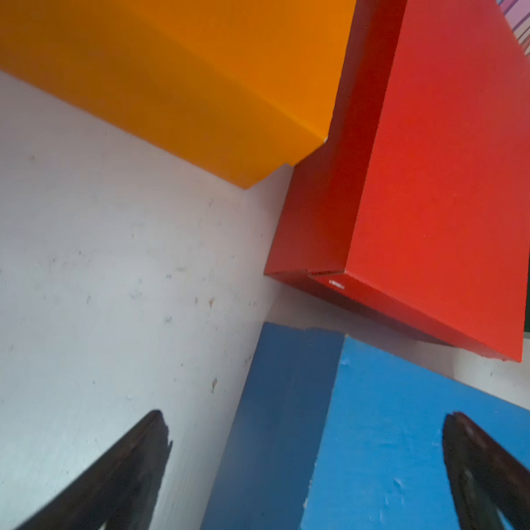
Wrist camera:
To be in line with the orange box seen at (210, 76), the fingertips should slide 4.5 centimetres to the left.
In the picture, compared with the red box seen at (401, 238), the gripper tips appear lower.
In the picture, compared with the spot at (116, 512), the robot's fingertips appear higher.
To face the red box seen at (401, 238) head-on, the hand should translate 7.1 centimetres to the right and 0.7 centimetres up.
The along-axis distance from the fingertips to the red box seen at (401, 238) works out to 13.0 centimetres.
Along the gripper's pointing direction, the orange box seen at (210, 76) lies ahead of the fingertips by 10.8 centimetres.
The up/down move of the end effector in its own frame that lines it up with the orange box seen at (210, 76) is 9.8 centimetres up.
